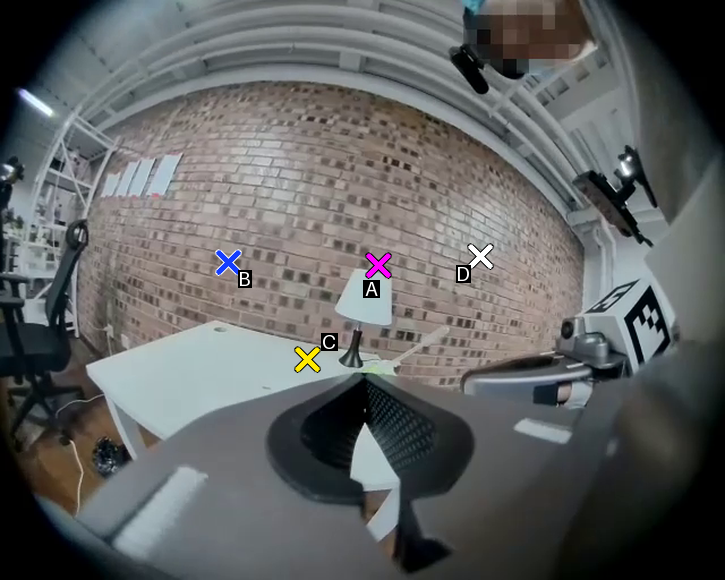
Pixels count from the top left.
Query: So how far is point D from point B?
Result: Roughly 54.4 inches
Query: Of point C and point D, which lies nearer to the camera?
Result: Point C
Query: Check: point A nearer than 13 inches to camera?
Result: Nope
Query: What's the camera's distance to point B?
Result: Roughly 26.7 inches
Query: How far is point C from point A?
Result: Roughly 20.2 inches
